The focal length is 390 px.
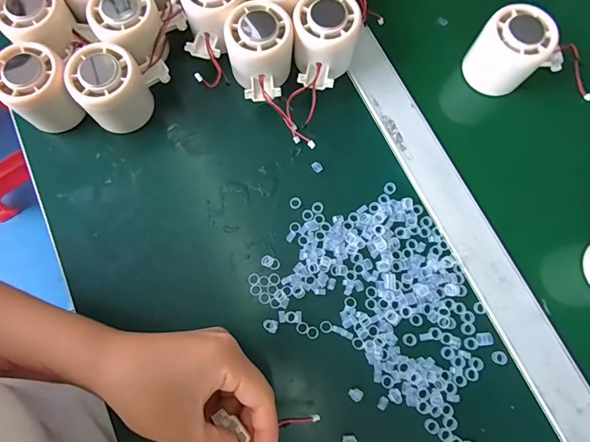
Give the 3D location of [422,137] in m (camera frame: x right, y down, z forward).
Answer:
(0.114, -0.075, 0.352)

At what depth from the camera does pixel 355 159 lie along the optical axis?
34.2 cm

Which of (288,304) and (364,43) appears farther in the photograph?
(364,43)

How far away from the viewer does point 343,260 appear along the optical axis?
12.55 inches

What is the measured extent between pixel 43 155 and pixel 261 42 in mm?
214

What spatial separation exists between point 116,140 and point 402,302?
282mm

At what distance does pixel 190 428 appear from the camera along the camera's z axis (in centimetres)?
21.7

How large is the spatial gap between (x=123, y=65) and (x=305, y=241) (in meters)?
0.202

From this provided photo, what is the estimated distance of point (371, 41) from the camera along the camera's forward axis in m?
0.364

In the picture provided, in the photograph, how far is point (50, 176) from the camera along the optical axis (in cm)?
32.4

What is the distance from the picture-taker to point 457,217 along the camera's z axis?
1.097 feet

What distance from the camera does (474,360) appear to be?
1.005ft

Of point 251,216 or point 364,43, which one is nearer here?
point 251,216

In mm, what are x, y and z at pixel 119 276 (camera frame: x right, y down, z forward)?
(-142, 45, 309)

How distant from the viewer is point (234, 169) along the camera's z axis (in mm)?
337

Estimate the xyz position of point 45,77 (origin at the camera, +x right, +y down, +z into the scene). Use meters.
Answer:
(-0.193, -0.111, 0.290)

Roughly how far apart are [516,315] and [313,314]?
0.163 metres

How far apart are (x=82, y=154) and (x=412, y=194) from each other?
0.289 m

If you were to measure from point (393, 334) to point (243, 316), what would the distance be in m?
0.118

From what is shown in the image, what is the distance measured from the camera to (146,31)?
31.1 cm
